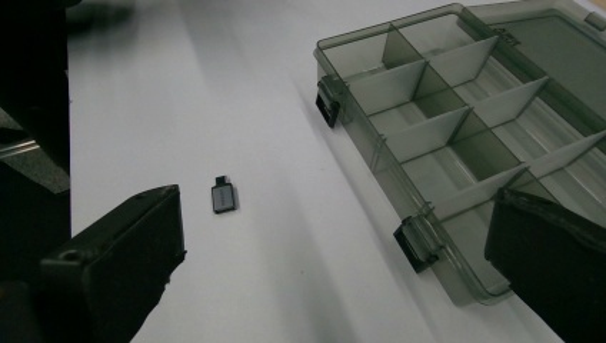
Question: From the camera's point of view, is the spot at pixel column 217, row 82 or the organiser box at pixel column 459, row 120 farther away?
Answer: The spot at pixel column 217, row 82.

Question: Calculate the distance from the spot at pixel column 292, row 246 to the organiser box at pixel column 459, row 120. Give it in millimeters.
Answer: 135 mm.

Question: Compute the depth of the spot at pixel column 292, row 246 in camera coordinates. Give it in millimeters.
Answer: 194 mm.

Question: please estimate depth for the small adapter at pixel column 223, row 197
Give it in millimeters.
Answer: 207 mm.

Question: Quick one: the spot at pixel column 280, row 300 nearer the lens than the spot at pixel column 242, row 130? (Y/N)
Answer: Y.

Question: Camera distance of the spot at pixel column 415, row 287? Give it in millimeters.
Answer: 179 mm.

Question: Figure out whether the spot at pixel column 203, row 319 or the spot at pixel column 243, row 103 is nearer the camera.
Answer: The spot at pixel column 203, row 319.

